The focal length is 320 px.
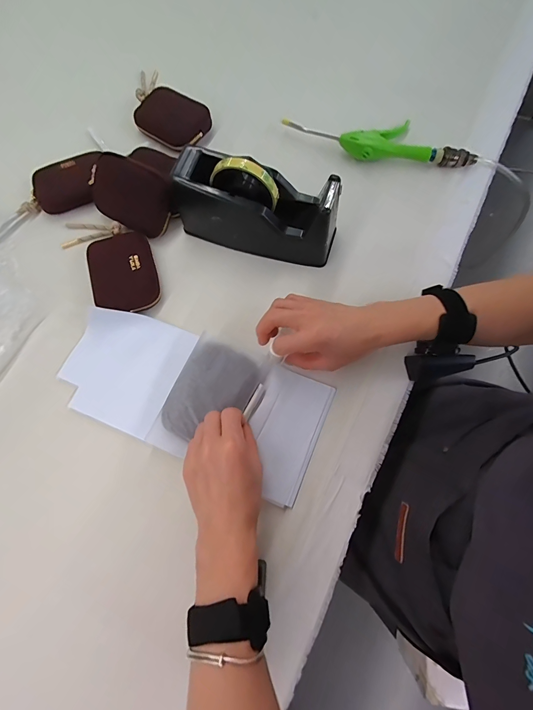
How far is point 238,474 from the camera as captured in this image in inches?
11.09

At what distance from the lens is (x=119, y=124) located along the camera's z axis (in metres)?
0.493

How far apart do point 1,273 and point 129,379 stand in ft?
0.797

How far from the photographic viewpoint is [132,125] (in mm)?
490

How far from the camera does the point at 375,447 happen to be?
14.54 inches

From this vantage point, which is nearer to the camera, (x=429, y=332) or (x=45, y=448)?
(x=429, y=332)

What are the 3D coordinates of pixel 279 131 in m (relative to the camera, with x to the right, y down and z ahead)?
(0.019, -0.332, 0.469)

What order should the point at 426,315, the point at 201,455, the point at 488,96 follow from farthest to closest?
the point at 488,96 → the point at 426,315 → the point at 201,455

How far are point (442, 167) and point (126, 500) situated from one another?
617 millimetres

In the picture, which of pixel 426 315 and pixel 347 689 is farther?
pixel 347 689

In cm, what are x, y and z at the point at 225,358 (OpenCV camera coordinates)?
(-4.7, 0.4, 36.2)

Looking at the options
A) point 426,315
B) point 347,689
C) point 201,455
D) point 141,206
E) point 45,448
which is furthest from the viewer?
point 347,689

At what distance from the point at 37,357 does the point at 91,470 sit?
0.513ft

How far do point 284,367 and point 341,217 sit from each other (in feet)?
0.725

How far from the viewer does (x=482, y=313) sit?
0.340 meters

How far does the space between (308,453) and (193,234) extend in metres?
0.329

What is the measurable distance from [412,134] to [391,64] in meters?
0.175

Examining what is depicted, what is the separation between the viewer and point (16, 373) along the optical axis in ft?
1.282

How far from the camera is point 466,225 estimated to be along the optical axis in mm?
432

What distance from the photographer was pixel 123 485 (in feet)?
1.252

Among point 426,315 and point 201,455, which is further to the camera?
point 426,315

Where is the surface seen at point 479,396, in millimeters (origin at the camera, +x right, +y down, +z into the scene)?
(321, 63, 478)

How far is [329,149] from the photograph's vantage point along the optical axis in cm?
45.8
